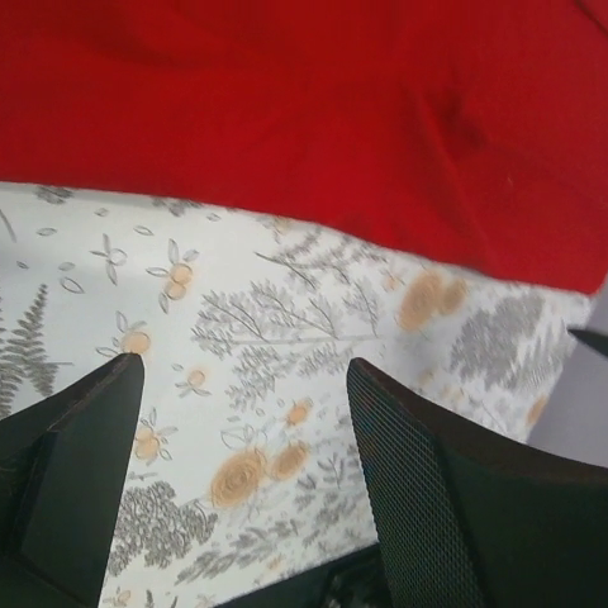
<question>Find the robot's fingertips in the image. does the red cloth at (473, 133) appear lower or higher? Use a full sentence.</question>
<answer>The red cloth at (473, 133) is higher in the image.</answer>
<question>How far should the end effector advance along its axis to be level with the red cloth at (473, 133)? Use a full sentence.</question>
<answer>Projected onto the approach axis, the distance from the fingertips to the red cloth at (473, 133) comes to 7.6 inches.</answer>
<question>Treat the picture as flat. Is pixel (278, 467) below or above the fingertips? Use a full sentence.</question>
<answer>Pixel (278, 467) appears below the fingertips in the picture.</answer>
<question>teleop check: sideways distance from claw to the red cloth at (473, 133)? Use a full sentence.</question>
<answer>The lateral shift required before the jaws line up with the red cloth at (473, 133) is 5.5 inches to the right.</answer>
